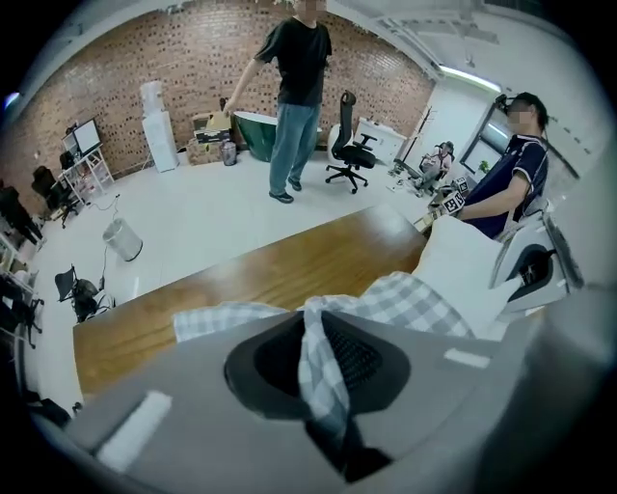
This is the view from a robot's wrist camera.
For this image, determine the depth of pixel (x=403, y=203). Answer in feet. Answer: 7.7
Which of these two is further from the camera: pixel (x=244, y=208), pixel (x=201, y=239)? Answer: pixel (x=244, y=208)
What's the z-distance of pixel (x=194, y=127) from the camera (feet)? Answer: 4.6
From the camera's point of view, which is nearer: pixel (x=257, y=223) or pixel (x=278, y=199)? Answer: pixel (x=257, y=223)
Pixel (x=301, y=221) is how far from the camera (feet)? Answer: 5.0
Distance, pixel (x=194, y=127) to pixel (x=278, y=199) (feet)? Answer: 5.7
